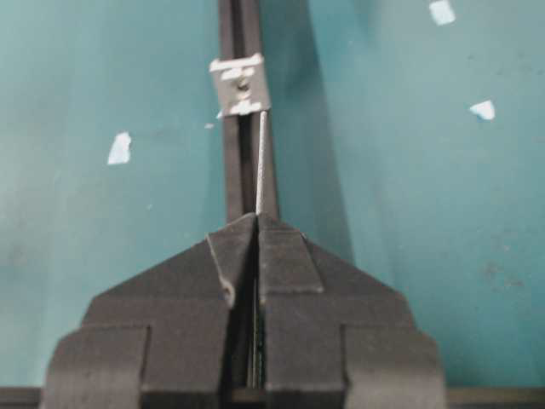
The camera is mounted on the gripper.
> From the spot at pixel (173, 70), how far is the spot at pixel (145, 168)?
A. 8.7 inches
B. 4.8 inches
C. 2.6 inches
C
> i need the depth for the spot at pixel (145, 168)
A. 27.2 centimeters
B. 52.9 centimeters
A
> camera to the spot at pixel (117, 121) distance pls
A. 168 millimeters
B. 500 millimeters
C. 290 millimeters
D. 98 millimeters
C
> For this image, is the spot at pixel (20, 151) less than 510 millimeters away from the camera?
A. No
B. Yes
B
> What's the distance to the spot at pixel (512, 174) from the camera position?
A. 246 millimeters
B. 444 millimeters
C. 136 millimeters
A
